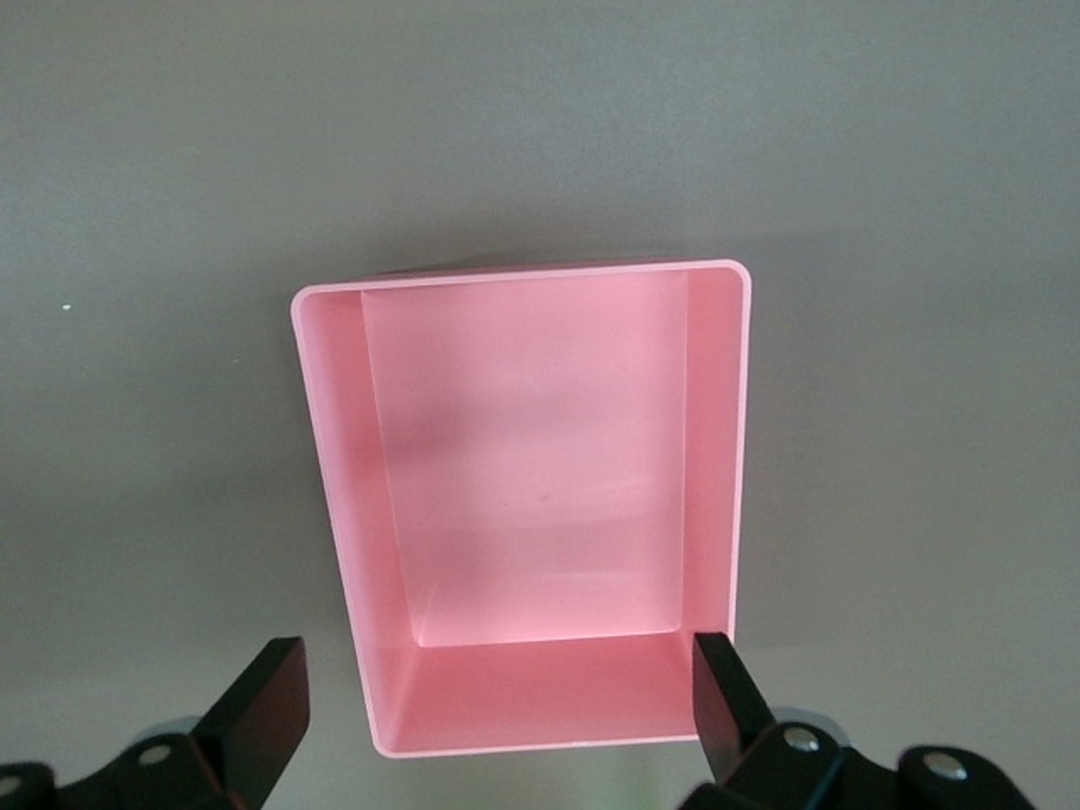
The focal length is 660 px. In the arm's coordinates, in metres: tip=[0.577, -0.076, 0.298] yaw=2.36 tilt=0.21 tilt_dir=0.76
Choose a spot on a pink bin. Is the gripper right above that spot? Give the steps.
Pink bin: at (530, 429)
Spot straight below the gripper: (525, 354)
Gap right in the picture ≈ 0.003 m
Gap up in the picture ≈ -0.057 m
Picture right, in the arm's axes = (cos(yaw), sin(yaw)) = (cos(2.36), sin(2.36)) = (-0.710, 0.704)
Picture up, in the arm's axes = (-sin(yaw), cos(yaw)) = (-0.704, -0.710)
Move = gap right × picture right + gap up × picture up = 0.003 × (-0.710, 0.704) + (-0.057) × (-0.704, -0.710) = (0.038, 0.043) m
Goal = tip + move = (0.577, -0.076) + (0.038, 0.043) = (0.615, -0.033) m
Distance to move = √(0.038² + 0.043²) = 0.057 m
Lined up (within 0.02 m)? 0.057 ≥ 0.02, so no
